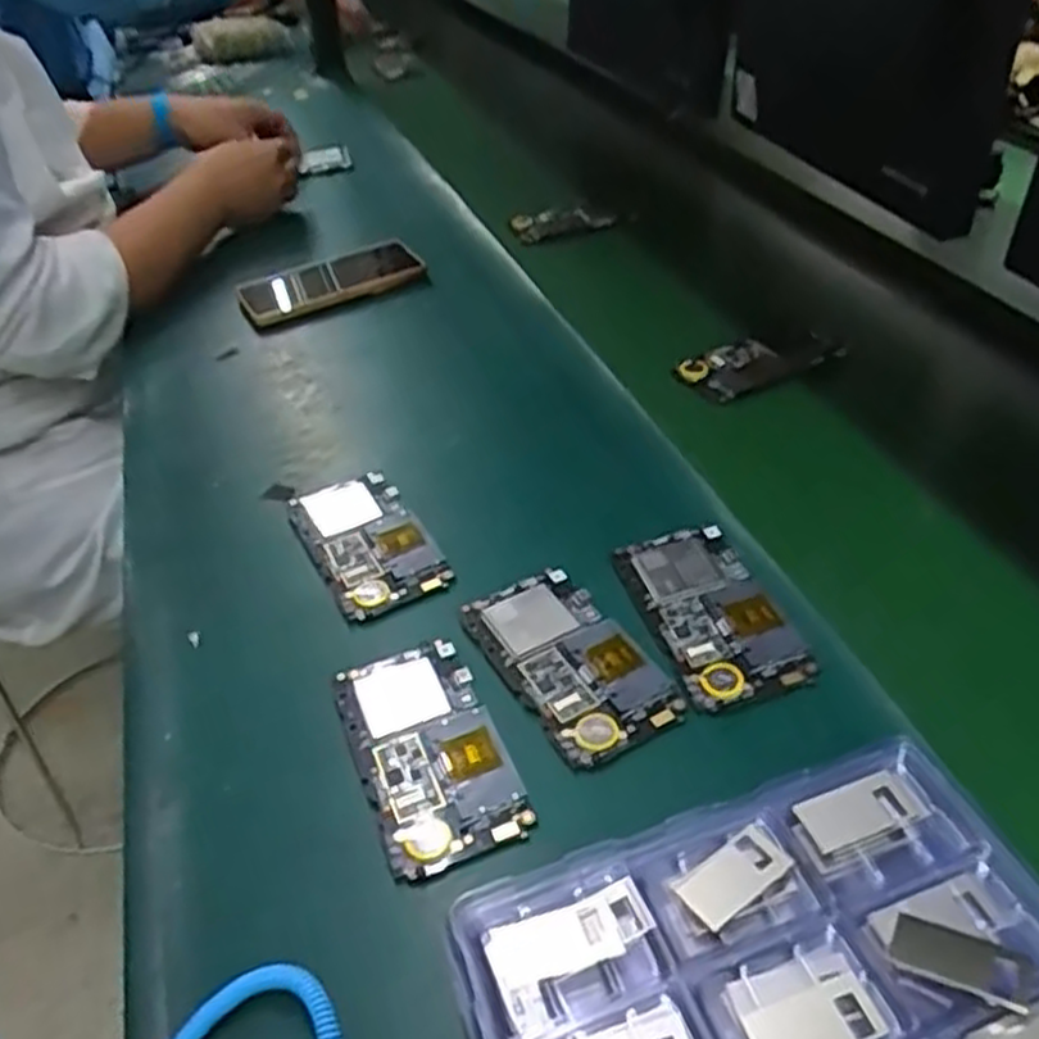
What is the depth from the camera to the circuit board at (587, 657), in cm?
48.9
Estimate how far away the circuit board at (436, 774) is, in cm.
45.5
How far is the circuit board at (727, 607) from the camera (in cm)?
50.5
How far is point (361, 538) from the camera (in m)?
0.576
